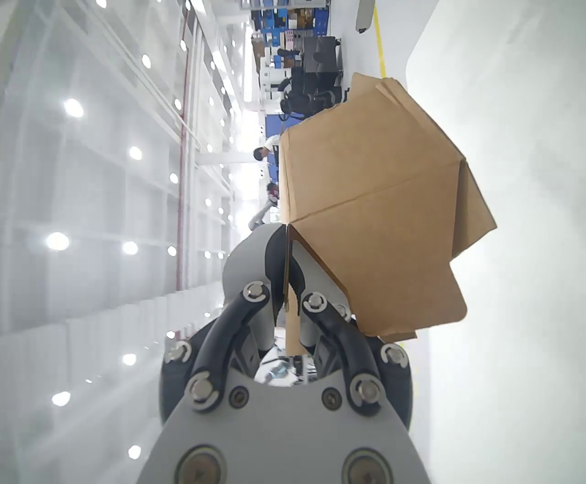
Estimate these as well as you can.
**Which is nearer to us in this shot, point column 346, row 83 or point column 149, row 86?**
Point column 346, row 83

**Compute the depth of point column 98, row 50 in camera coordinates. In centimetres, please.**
About 363 centimeters

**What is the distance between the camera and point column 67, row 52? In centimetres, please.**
About 312 centimeters

